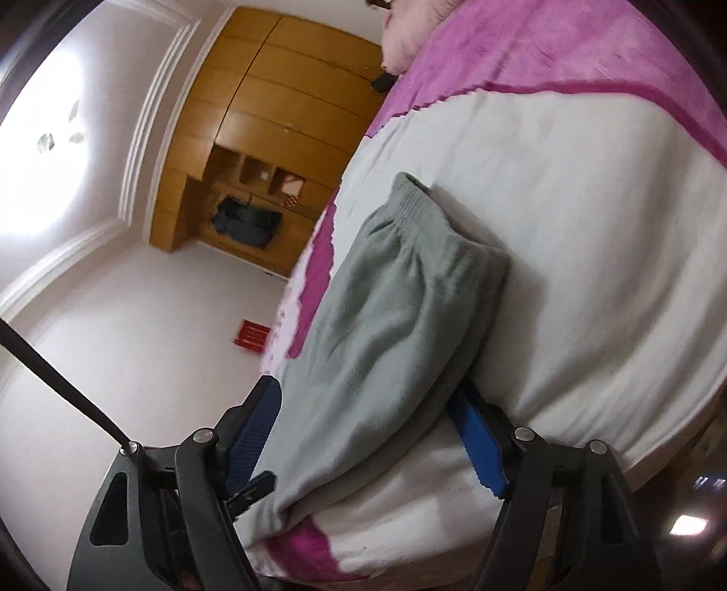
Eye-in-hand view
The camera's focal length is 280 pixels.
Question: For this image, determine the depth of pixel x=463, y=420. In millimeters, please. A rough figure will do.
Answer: Approx. 87 millimetres.

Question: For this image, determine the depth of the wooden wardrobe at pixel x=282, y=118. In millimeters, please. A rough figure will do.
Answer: Approx. 2263 millimetres.

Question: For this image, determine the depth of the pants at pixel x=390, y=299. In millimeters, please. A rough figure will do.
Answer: Approx. 133 millimetres.

